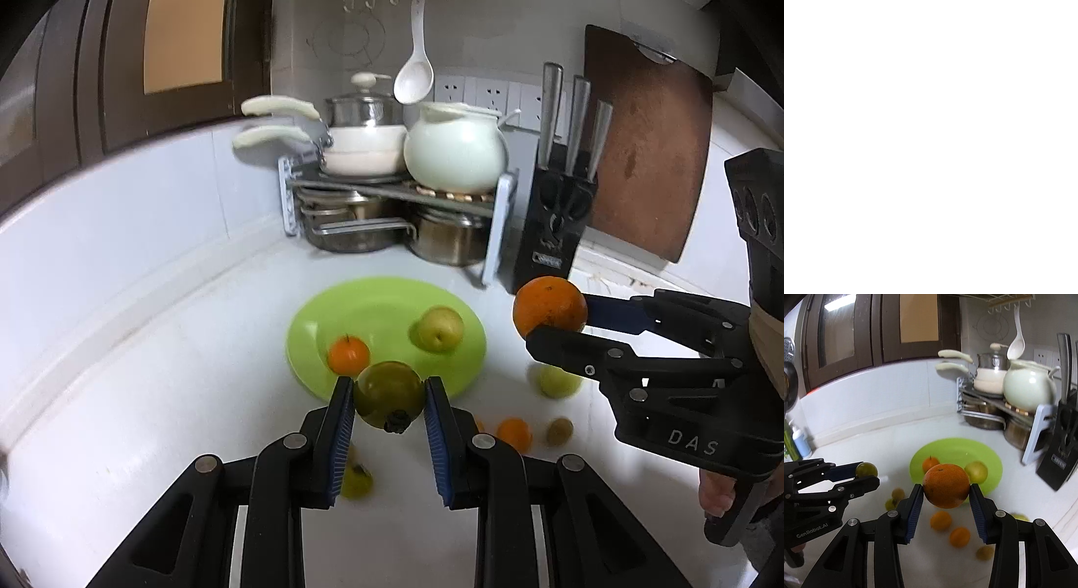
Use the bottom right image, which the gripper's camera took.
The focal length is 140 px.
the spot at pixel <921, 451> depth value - 14.7 inches
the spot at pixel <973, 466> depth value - 10.5 inches
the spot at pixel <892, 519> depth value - 2.8 inches
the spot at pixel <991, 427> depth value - 18.4 inches
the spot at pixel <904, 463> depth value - 14.4 inches
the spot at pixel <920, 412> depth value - 23.1 inches
